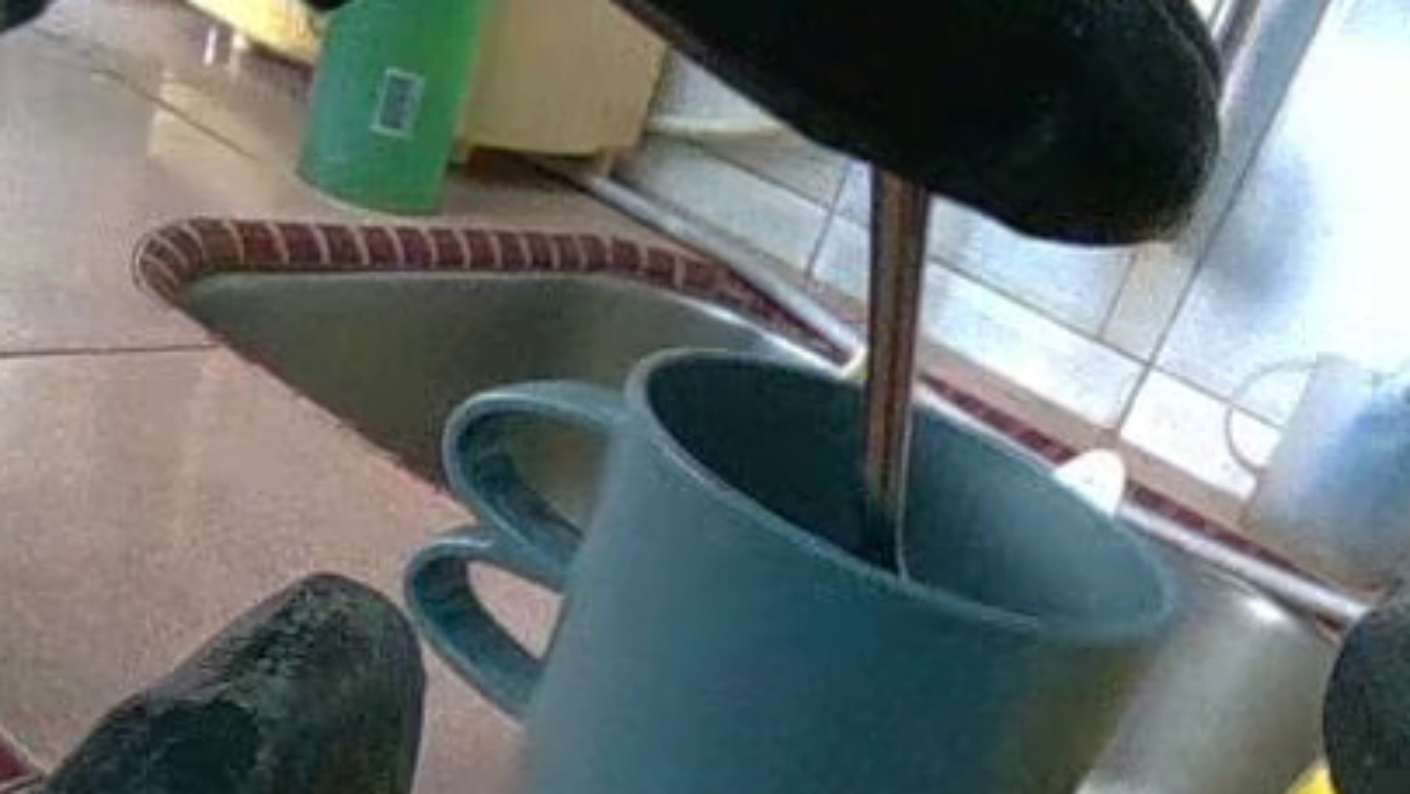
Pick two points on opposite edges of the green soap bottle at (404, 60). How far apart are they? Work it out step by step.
Real size ≈ 5.9 cm
Opposite edges: (323, 37), (467, 78)
Size in the image = sqrt((467 - 323)^2 + (78 - 37)^2) = 150 px
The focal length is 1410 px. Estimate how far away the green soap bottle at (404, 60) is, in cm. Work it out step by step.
Distance = focal length * real size / size in the image = 1410 * 5.9 / 150 = 55.5 cm
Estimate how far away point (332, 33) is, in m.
0.570
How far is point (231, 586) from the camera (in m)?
0.299
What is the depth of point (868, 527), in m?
0.196
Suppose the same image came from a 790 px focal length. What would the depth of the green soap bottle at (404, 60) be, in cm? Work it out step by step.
Distance = focal length * real size / size in the image = 790 * 5.9 / 150 = 31.1 cm
